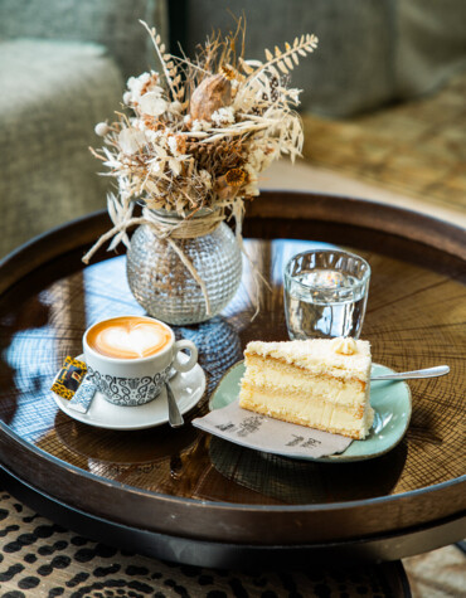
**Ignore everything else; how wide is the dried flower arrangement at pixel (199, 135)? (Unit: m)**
It's about 0.210 m across.

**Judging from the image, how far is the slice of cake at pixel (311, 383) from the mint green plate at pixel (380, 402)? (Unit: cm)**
About 7.7 cm apart.

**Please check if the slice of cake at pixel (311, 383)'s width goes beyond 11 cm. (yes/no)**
No

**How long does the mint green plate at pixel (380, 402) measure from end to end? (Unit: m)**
0.185 m end to end.

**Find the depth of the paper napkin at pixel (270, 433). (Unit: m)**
I'd estimate 1.066 m.

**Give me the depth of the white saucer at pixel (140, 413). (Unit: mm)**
That's 1093 mm.

